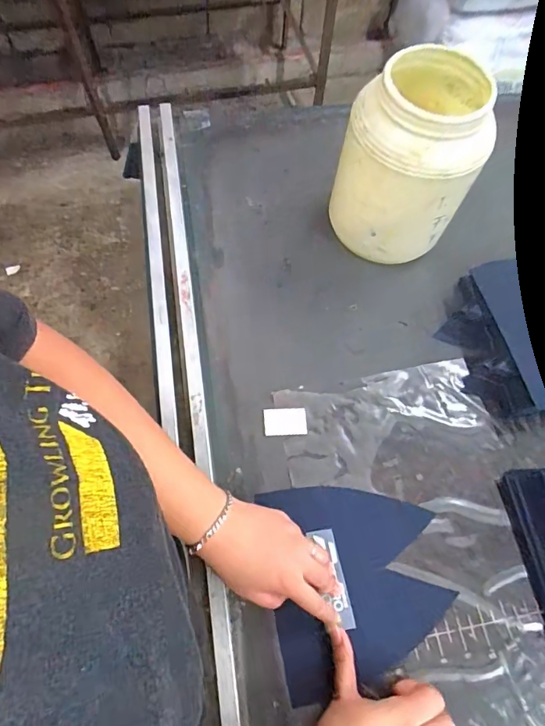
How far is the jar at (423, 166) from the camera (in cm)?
53.2
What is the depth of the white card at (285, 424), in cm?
52.3
